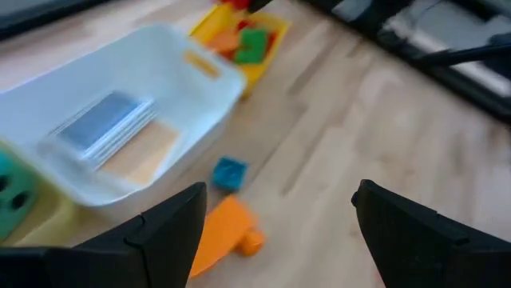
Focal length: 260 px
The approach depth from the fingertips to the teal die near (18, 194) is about 8.9 centimetres.
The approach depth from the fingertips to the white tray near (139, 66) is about 23.7 centimetres.
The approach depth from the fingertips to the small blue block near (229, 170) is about 16.8 centimetres.
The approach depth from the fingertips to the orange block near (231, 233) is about 10.6 centimetres.
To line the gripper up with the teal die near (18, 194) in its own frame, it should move 21.0 centimetres to the left and 5.5 centimetres down.
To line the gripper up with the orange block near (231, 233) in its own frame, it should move 3.5 centimetres to the left and 10.6 centimetres down.
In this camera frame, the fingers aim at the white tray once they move up.
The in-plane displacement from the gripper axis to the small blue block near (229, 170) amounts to 4.3 centimetres to the left and 7.0 centimetres down.
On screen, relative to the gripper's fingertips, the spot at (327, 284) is lower.
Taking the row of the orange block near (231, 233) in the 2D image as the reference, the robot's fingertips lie above it.
